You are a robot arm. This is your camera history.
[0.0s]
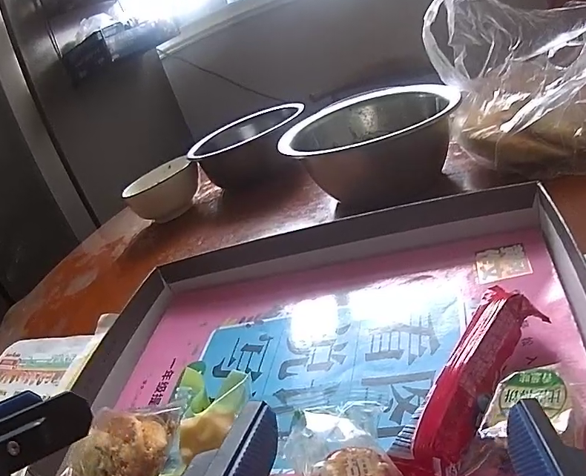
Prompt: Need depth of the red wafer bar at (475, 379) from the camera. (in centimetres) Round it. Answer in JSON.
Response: {"result_cm": 16}

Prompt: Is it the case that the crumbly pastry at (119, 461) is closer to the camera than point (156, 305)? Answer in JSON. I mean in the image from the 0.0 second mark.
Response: {"result": true}

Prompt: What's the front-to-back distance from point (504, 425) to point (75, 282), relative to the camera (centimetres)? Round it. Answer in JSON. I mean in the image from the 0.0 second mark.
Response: {"result_cm": 43}

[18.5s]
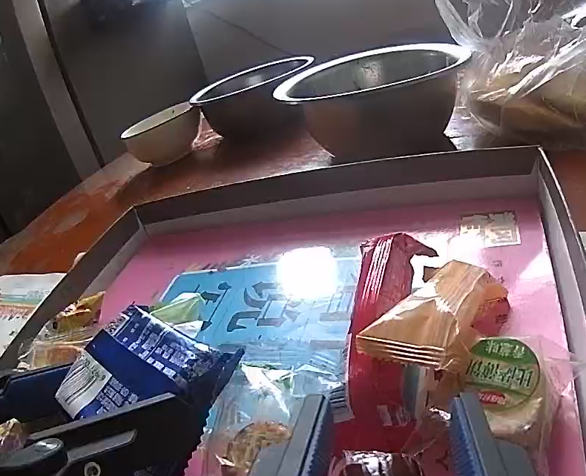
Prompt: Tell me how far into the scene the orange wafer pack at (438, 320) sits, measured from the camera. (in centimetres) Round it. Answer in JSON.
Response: {"result_cm": 14}

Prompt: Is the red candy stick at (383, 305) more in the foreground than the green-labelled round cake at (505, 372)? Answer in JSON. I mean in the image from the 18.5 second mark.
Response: {"result": false}

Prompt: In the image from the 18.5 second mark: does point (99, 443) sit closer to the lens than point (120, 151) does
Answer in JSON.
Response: {"result": true}

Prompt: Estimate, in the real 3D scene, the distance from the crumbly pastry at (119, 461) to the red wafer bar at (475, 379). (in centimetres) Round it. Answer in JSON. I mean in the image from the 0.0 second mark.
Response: {"result_cm": 15}

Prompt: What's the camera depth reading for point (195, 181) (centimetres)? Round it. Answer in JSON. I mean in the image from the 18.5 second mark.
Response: {"result_cm": 48}

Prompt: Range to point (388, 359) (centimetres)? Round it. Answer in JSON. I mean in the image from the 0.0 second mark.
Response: {"result_cm": 22}

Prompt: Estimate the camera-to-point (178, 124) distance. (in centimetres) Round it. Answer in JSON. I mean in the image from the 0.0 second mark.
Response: {"result_cm": 142}

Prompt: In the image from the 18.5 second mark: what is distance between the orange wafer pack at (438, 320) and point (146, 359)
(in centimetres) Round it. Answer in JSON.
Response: {"result_cm": 10}

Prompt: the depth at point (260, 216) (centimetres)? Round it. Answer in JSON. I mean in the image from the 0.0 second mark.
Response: {"result_cm": 48}

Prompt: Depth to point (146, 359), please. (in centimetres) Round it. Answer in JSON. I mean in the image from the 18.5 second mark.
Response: {"result_cm": 15}

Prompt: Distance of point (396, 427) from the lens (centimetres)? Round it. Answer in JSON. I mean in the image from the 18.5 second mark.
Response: {"result_cm": 13}

